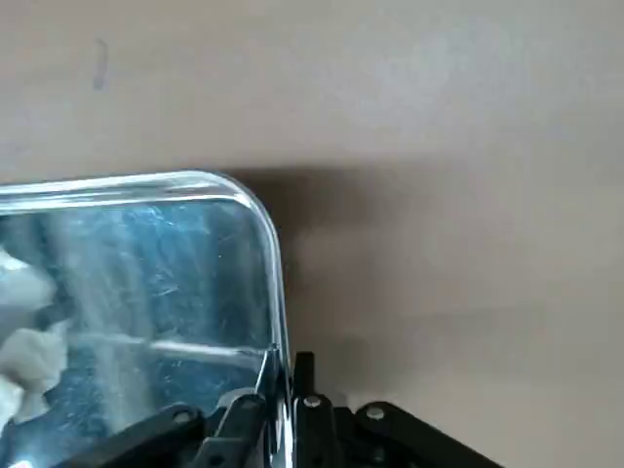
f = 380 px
What's the camera depth reading for the surface at x=208, y=258?
(A) 11.7 cm
(B) 16.7 cm
(C) 8.2 cm
Answer:
B
Range to the surface at x=67, y=444?
(A) 39.8 cm
(B) 18.5 cm
(C) 85.5 cm
Answer:
B
Give me the range from the camera to the surface at x=597, y=415.
(A) 68.2 cm
(B) 17.5 cm
(C) 34.6 cm
Answer:
B
The surface at x=280, y=307 to the surface at x=222, y=331, how far?
(A) 5.2 cm
(B) 3.4 cm
Answer:
B
How far does the camera sit from the surface at x=280, y=307?
(A) 15.7 cm
(B) 32.0 cm
Answer:
A
Tell me the distance between the camera and the surface at x=222, y=200.
(A) 35.5 cm
(B) 16.2 cm
(C) 78.0 cm
(D) 7.4 cm
Answer:
B
